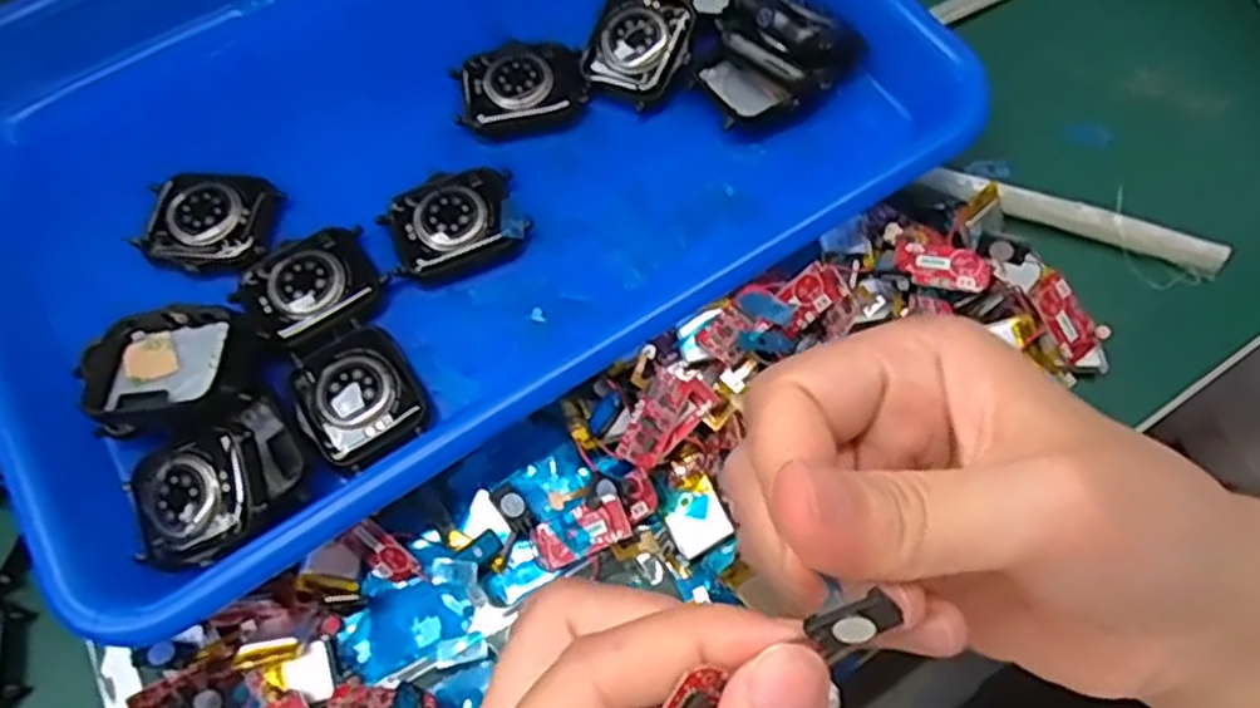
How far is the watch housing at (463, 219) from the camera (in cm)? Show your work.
Edges: (398, 273), (530, 219)
Physical size ≈ 4.9 cm
Size in pixels = √((530 - 398)² + (273 - 219)²) = 143 px
Focal length ≈ 870 px
Distance from the camera = focal length · physical size / size in pixels = 870 · 4.9 / 143 = 29.8 cm
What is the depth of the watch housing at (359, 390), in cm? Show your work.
Edges: (324, 343), (391, 451)
Physical size ≈ 4.0 cm
Size in pixels = √((391 - 324)² + (451 - 343)²) = 127 px
Distance from the camera = focal length · physical size / size in pixels = 870 · 4.0 / 127 = 27.4 cm
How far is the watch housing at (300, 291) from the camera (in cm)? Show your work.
Edges: (237, 303), (360, 230)
Physical size ≈ 4.7 cm
Size in pixels = √((360 - 237)² + (303 - 230)²) = 143 px
Distance from the camera = focal length · physical size / size in pixels = 870 · 4.7 / 143 = 28.6 cm
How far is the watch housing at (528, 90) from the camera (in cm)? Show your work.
Edges: (460, 90), (589, 90)
Physical size ≈ 4.7 cm
Size in pixels = 589 - 460 = 129 px
Distance from the camera = focal length · physical size / size in pixels = 870 · 4.7 / 129 = 31.7 cm
